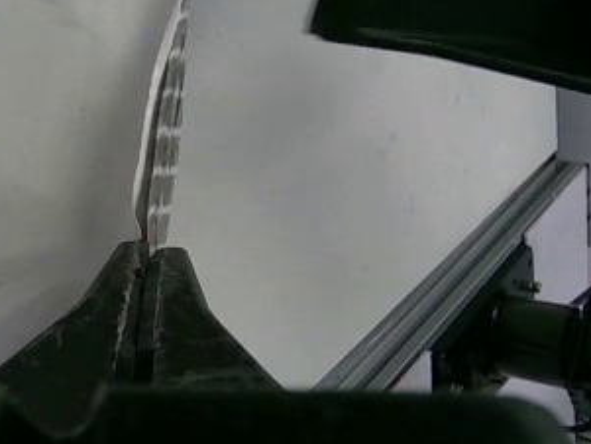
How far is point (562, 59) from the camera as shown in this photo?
185mm

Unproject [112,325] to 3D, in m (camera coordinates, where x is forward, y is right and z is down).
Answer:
(0.099, -0.024, 0.013)

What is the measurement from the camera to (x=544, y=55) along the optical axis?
0.602 ft

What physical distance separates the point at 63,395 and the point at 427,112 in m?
0.463

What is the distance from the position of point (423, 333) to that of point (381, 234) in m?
0.092

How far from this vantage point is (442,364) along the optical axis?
565 millimetres

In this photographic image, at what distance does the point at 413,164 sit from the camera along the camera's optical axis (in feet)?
1.661

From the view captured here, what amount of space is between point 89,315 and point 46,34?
6.91 inches

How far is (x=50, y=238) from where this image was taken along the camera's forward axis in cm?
26.2

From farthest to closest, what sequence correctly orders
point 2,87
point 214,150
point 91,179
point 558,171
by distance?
point 558,171 > point 214,150 > point 91,179 > point 2,87

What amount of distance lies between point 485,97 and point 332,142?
0.228 metres

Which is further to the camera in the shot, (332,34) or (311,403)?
(332,34)

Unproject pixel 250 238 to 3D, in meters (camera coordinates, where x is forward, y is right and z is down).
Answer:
(0.364, -0.022, 0.008)

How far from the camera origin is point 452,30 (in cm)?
17.5

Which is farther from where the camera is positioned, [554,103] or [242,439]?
[554,103]

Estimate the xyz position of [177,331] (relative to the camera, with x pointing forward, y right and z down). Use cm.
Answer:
(9.8, -1.5, 1.4)

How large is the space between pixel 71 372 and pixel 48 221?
18.8 cm

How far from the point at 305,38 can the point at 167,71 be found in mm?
109

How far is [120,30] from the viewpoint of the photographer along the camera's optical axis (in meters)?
0.279

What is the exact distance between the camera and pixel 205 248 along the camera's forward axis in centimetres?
33.7

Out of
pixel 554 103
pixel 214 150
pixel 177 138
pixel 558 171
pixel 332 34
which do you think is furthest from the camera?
pixel 558 171

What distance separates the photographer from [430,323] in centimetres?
54.3

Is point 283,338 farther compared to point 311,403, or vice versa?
point 283,338
